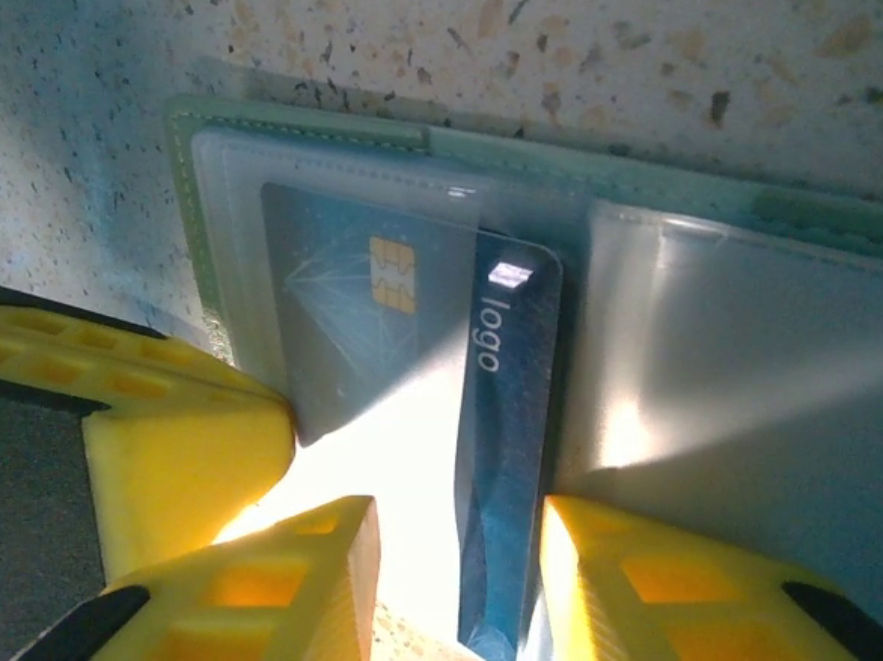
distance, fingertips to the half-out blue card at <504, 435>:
0.6 inches.
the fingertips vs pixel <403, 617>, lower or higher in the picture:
Higher.
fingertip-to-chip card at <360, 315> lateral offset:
Left 0.7 inches.
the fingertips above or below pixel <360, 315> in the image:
Below.
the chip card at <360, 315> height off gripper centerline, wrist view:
Up 1.0 inches.
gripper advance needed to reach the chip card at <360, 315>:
0.8 inches.
